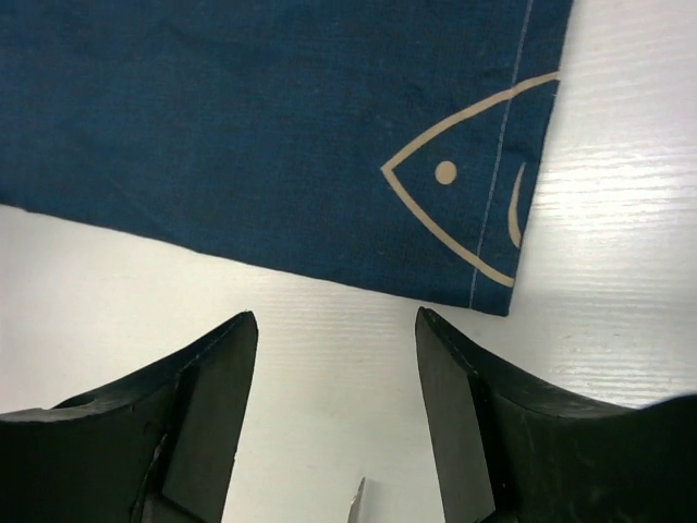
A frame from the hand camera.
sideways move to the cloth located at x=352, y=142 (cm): 0.7 right
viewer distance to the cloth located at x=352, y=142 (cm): 22.8
